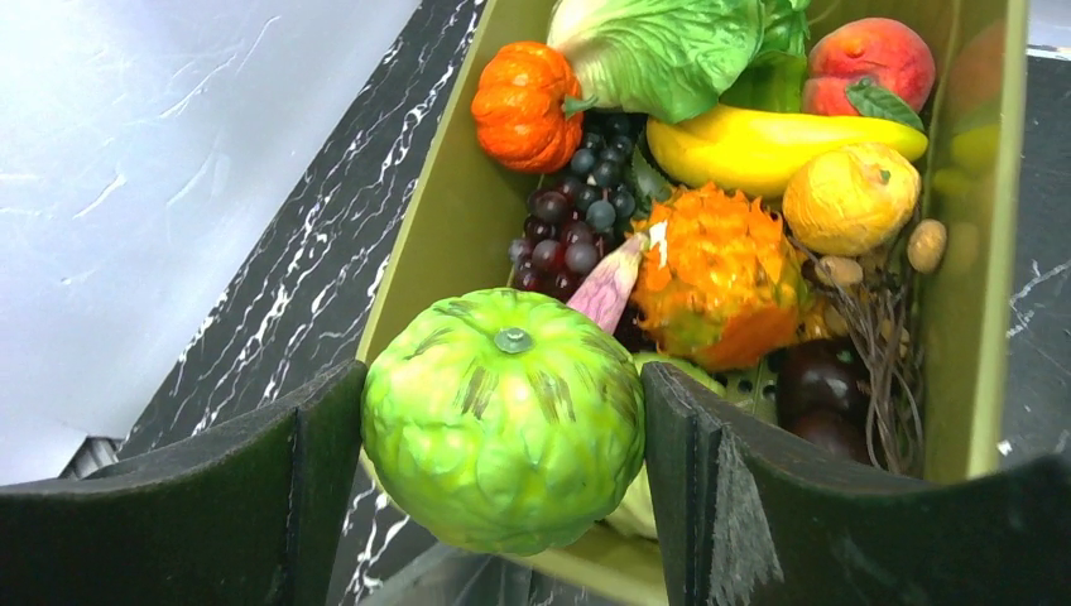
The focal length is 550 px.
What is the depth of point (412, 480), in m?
0.120
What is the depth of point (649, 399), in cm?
13.5
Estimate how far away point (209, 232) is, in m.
0.633
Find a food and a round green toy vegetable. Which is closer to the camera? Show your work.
Food: pixel (849, 201), depth ≈ 26.0 cm
Round green toy vegetable: pixel (503, 410), depth ≈ 11.7 cm
Compare the depths: 11.7 < 26.0
Closer: round green toy vegetable
